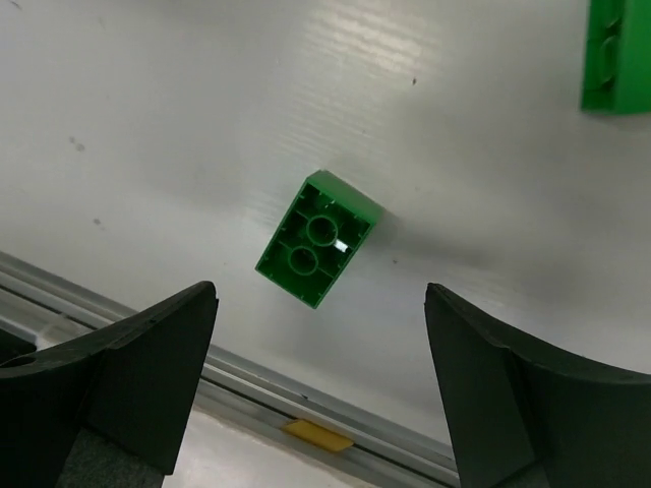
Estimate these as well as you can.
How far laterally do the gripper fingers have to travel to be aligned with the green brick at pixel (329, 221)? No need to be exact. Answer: Right by 3 millimetres
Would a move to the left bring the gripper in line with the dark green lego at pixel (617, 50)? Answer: Nope
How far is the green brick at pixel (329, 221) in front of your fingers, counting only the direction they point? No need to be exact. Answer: About 28 millimetres
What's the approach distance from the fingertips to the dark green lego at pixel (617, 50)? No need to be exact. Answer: About 33 millimetres
